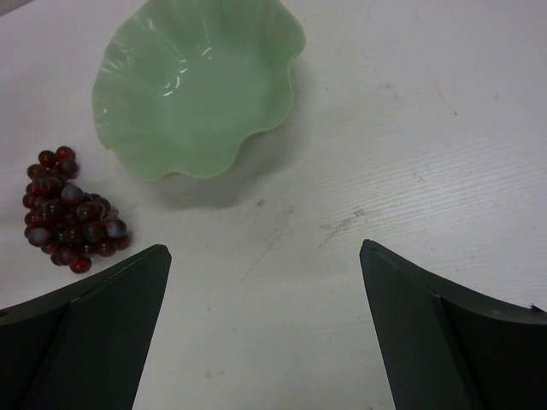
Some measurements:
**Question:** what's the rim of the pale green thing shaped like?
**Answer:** The rim is wavy, like a scalloped edge.

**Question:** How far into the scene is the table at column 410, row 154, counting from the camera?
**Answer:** about 30.9 cm

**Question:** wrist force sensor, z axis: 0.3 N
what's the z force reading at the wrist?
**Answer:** 0.3 N

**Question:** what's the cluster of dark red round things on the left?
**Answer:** It's a bunch of grapes.

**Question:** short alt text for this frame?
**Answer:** Bowl and grapes on a white table

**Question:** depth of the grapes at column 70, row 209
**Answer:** about 34.1 cm

